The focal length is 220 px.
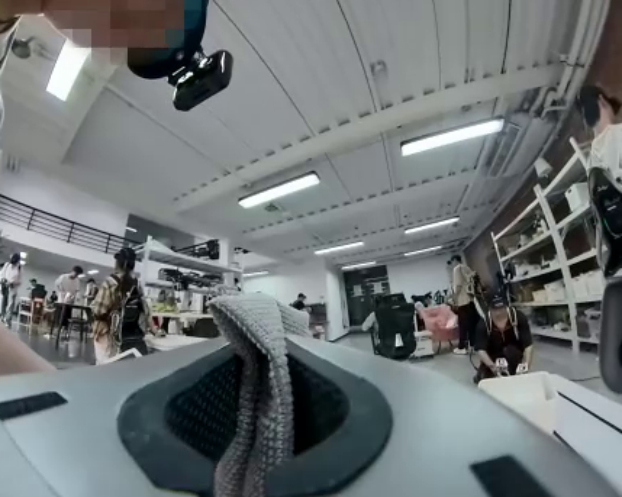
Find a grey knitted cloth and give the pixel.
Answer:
(257, 367)

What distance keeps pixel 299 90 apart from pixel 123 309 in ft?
8.890

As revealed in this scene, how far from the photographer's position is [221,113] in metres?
1.877

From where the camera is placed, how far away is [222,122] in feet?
6.554

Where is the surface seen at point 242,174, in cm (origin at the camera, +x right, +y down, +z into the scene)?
(-91.8, -102.3, 280.6)

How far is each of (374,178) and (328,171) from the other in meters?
0.868

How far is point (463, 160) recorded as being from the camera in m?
3.223

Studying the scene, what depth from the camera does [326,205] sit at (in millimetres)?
4256

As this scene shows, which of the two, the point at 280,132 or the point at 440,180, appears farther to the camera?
the point at 440,180

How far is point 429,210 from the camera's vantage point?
5.003 metres

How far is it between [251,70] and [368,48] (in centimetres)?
104.2

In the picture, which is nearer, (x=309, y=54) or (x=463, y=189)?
(x=309, y=54)

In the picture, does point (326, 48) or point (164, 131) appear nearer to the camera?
point (326, 48)

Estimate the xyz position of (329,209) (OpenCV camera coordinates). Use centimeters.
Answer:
(39.1, -78.2, 442.7)

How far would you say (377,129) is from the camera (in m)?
2.231

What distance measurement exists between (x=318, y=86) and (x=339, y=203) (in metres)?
2.588

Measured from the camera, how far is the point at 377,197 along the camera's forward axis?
412.0 centimetres

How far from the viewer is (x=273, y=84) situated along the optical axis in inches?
66.49
